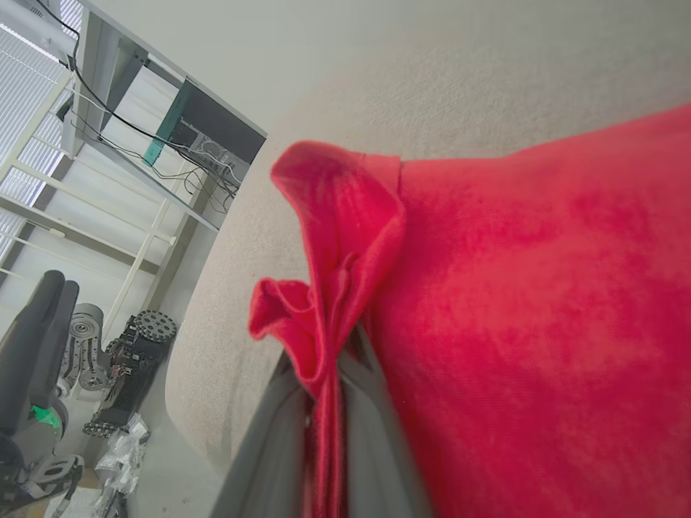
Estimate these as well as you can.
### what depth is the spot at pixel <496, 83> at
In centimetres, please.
It's 18.8 cm away.

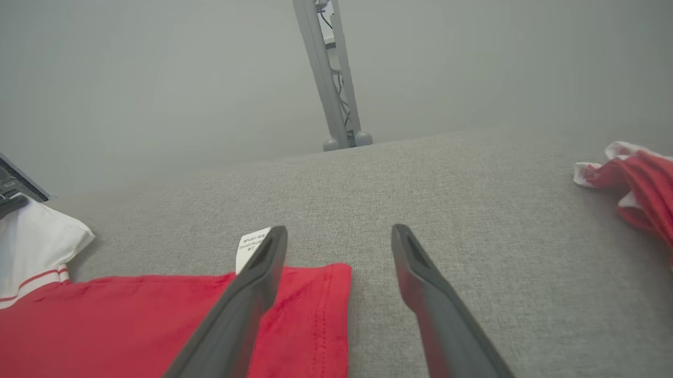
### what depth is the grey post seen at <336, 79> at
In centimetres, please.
It's 52.6 cm away.

